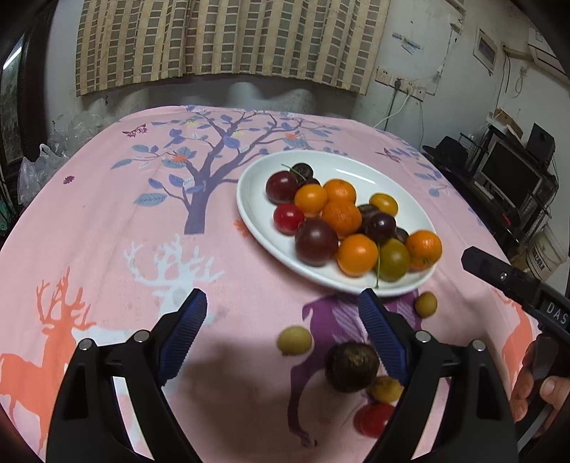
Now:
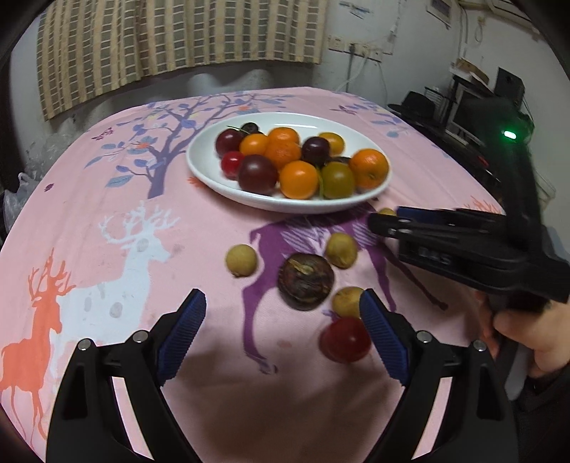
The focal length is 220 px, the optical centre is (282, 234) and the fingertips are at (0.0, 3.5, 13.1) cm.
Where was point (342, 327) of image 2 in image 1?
[380, 414]
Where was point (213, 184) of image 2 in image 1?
[265, 242]
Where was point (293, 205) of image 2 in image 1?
[350, 284]
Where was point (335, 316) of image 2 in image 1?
[371, 399]
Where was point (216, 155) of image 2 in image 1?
[266, 198]
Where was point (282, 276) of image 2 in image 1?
[333, 361]
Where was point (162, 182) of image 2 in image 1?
[203, 216]
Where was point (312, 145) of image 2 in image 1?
[380, 223]
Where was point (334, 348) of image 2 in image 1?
[367, 428]
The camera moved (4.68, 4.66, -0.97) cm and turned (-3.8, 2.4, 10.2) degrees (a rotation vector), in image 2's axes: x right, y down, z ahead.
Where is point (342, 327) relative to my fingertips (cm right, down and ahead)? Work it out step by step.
Match in image 1: (380, 414)
Lens distortion: too large to triangulate
Depth by eye ≈ 11.9 cm
Right of the camera ≈ 3.6 cm
Down from the camera ≈ 5.5 cm
Offset = (right, down, depth) - fingertips = (3.6, 5.5, 11.9) - (0.0, 3.5, 13.1) = (3.6, 2.0, -1.2) cm
If I closed now, would that point be between the fingertips? maybe
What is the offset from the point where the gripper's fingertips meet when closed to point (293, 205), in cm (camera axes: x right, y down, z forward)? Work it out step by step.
Match in image 1: (350, 284)
Lens distortion: too large to triangulate
Depth by eye ≈ 17.2 cm
Right of the camera = (x - centre x) × depth / focal length = (293 - 282) × 17.2 / 220 = 0.9 cm
Down from the camera = (y - centre y) × depth / focal length = (205 - 234) × 17.2 / 220 = -2.3 cm
Offset = (right, down, depth) - fingertips = (0.9, -2.3, 17.2) - (0.0, 3.5, 13.1) = (0.9, -5.8, 4.1) cm
If I closed now, would that point be between the fingertips? no
